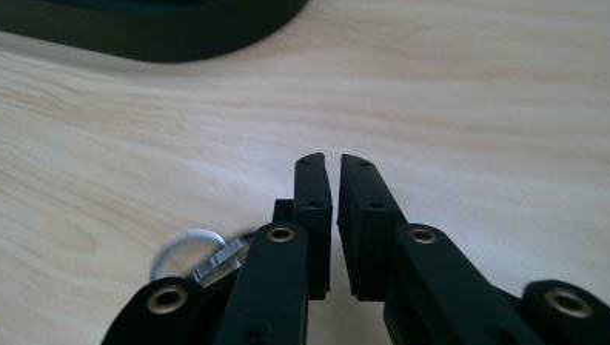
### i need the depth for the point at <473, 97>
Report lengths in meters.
About 0.153 m.

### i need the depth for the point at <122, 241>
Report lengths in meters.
About 0.130 m.

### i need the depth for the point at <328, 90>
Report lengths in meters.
About 0.161 m.

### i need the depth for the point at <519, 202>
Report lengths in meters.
About 0.127 m.

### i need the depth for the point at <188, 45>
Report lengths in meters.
About 0.167 m.

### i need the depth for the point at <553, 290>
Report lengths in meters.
About 0.060 m.

